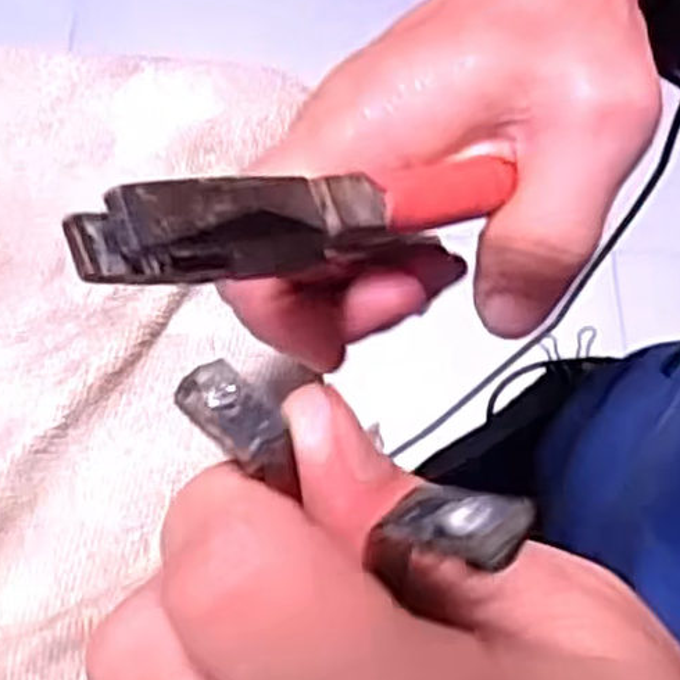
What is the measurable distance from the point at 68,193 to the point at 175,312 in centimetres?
6.7

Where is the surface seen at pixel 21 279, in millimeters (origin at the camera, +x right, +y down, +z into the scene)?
(-113, -21, 335)

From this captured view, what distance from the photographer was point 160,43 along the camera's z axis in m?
1.737

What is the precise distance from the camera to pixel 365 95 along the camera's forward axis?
24.0 centimetres

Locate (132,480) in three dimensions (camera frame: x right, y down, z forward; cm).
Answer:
(-6.7, 4.5, 30.1)

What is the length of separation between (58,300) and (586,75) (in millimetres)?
190

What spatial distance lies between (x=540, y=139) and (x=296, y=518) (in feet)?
0.452

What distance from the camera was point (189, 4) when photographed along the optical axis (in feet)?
5.664

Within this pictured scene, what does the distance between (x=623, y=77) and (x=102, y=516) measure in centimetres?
19.1

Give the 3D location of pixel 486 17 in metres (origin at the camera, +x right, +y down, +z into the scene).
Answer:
(0.035, -0.079, 0.249)

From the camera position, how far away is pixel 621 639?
0.490 ft

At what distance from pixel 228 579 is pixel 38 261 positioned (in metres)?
0.246

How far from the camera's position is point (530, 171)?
0.238m

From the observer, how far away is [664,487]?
13.50 inches

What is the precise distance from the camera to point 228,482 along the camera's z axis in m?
0.136

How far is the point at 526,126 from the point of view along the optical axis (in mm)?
240

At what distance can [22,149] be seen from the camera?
1.201 ft
